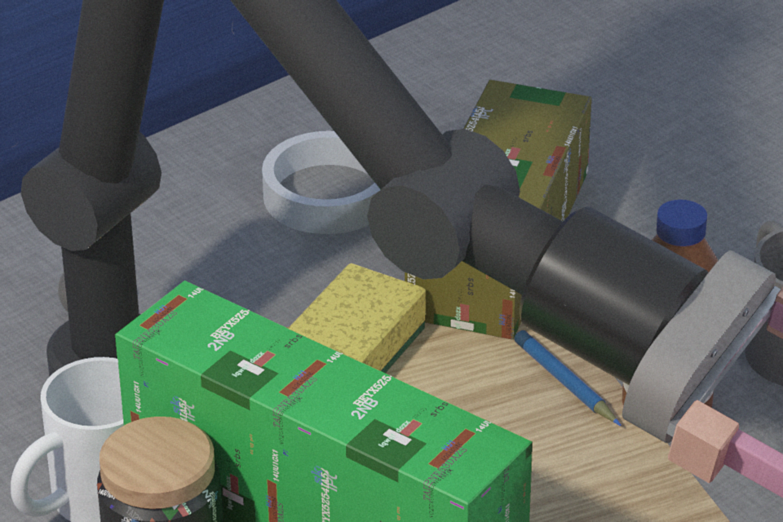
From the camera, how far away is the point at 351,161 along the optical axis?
71.27 inches

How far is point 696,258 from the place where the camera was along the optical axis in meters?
1.519

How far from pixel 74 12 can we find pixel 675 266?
0.750 meters

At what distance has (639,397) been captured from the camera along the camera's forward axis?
50.39 inches

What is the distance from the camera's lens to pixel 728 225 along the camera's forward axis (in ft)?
5.761

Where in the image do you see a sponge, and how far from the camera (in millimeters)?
(365, 316), 1621 millimeters

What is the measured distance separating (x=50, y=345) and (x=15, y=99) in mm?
373

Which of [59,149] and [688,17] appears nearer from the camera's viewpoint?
[59,149]

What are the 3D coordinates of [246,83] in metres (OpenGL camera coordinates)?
(-0.119, 0.146, -2.074)

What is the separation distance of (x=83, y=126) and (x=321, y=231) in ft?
1.038

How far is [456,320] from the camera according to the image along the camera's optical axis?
1.660m

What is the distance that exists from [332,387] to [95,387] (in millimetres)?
228

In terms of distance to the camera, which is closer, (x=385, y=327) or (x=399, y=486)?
(x=399, y=486)

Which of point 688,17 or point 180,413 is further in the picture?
point 688,17

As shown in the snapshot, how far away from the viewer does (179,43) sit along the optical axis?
200.3cm

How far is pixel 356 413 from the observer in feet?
4.394

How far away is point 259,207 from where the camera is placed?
1775 mm

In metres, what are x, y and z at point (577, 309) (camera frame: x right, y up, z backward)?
(0.097, -0.025, -1.303)
